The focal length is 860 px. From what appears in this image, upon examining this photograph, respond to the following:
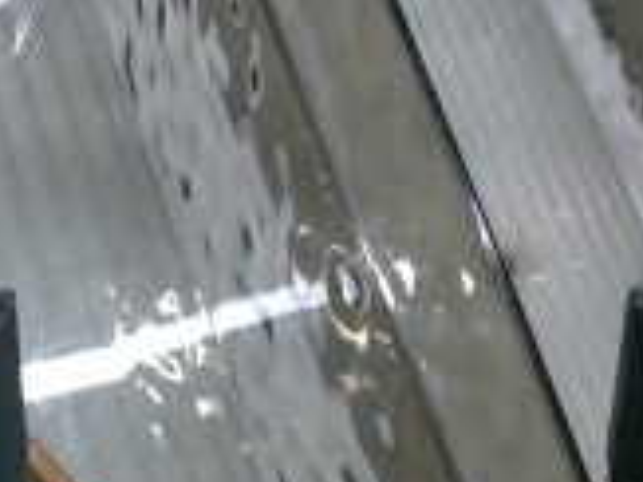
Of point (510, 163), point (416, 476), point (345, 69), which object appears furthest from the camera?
point (510, 163)

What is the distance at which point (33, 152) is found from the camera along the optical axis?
0.224 metres

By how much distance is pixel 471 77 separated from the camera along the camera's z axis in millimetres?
317

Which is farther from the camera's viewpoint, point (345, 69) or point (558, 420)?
point (345, 69)

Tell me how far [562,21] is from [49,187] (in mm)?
223

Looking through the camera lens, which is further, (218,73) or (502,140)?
(502,140)

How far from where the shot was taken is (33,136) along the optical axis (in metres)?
0.226

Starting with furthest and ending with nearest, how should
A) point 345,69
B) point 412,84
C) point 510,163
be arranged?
point 510,163, point 345,69, point 412,84

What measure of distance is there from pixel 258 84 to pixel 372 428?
78mm

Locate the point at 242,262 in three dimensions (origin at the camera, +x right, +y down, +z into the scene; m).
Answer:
(-0.019, 0.005, 0.206)

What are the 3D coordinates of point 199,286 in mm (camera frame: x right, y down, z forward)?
(-33, 12, 225)

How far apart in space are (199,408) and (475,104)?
0.157 m

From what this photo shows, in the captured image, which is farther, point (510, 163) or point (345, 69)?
point (510, 163)

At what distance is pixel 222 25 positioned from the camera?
7.76 inches

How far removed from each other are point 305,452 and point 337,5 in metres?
0.107

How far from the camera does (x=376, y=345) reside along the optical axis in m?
0.169

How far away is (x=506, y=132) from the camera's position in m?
0.313

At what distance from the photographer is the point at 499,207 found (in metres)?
0.297

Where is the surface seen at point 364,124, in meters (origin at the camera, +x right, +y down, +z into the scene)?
(0.010, -0.028, 0.209)

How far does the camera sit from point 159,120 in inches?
9.01

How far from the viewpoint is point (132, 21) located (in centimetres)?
23.4

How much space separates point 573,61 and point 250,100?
0.194 meters

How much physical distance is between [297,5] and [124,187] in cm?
6.7
